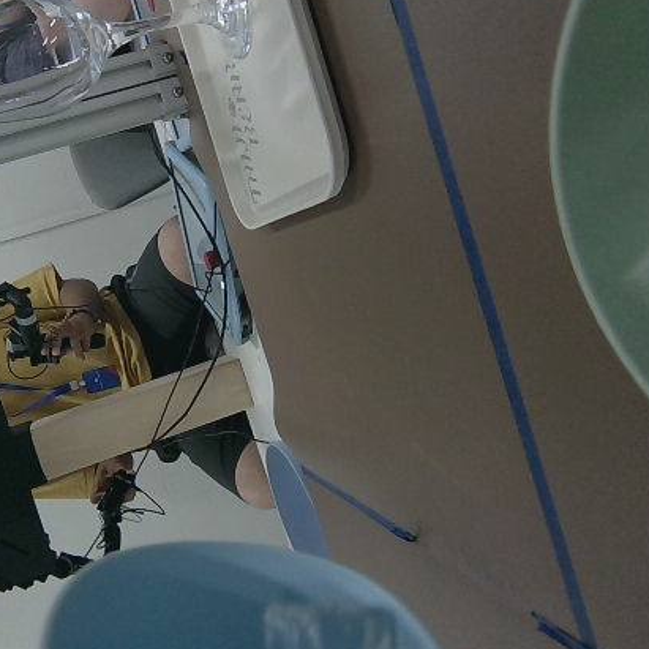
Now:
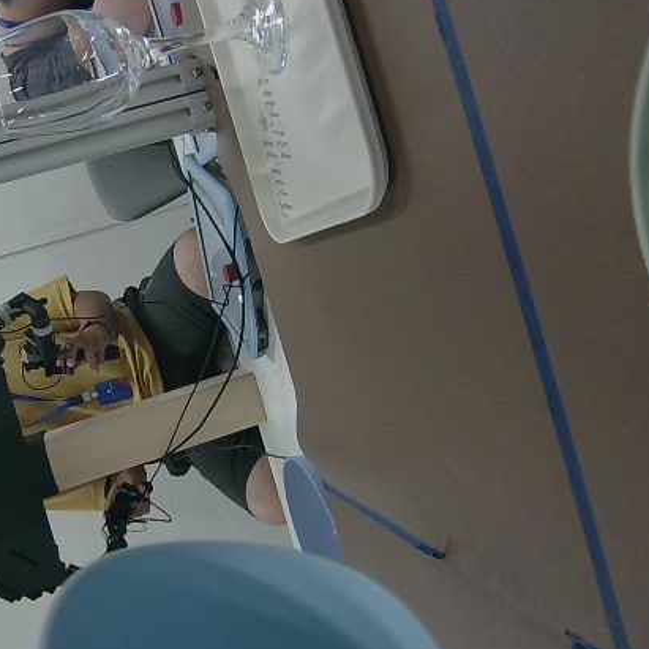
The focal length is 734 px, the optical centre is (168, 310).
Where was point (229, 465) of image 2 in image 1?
[218, 450]
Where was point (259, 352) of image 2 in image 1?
[243, 338]
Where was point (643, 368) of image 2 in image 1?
[592, 352]
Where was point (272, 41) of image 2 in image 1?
[236, 25]
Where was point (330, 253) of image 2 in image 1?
[300, 239]
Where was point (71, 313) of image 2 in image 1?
[58, 302]
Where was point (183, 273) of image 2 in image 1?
[168, 261]
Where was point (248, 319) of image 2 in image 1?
[231, 305]
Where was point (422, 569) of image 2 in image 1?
[395, 553]
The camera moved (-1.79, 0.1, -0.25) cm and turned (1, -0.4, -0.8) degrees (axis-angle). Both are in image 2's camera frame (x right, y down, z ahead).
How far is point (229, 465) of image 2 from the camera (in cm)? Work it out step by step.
Match in image 1: (218, 450)
Lens distortion: small
Without the rotation = (218, 450) rotated by (-1, 0.4, 0.8) degrees = (221, 464)
Shift in x = 221 - 229 = -8 px, too small to triangulate
Estimated depth ≈ 154.4 cm
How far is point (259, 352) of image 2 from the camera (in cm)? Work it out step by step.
Match in image 1: (243, 338)
Lens distortion: small
Without the rotation = (243, 338) rotated by (-1, 0.4, 0.8) degrees = (248, 352)
Shift in x = 248 - 259 = -11 px
Pixels from centre = 248 - 168 = 80 px
Depth = (focal length × move right - pixels from centre × move ahead) / shift = (734 × (-1.79) - 80 × (-0.25)) / (-11) = (-1313.86 - (-20)) / (-11) = -1293.86 / (-11) = 117.6 cm
